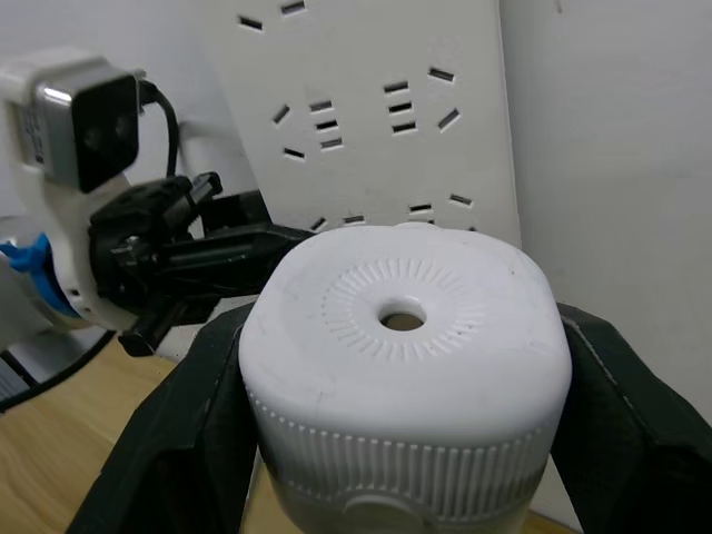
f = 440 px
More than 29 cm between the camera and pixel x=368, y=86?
No.
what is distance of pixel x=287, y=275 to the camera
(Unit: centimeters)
Roughly 8.9 cm.
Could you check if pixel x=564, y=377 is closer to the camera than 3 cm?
No.
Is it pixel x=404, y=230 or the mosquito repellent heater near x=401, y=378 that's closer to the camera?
The mosquito repellent heater near x=401, y=378.
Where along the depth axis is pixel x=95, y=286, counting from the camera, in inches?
Roughly 6.9 in.
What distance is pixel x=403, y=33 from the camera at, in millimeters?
Roughly 130 mm.
